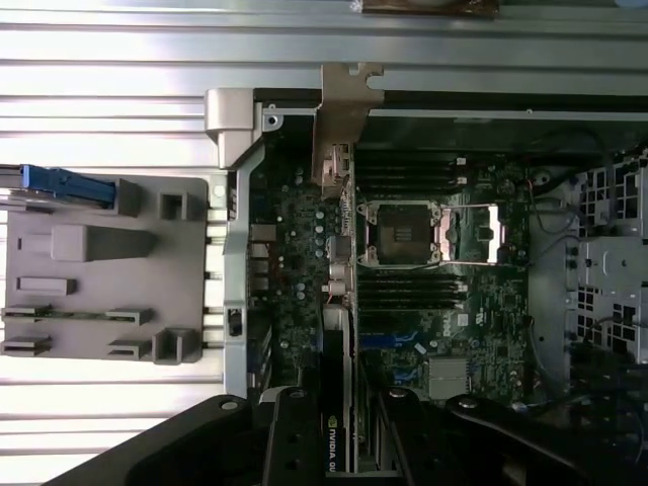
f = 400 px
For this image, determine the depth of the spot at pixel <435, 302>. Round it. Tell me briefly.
Depth: 17 inches.
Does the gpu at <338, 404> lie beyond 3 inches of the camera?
Yes
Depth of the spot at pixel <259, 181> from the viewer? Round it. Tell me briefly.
16 inches.
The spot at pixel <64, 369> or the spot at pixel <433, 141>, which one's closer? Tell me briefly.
Should be the spot at pixel <433, 141>.
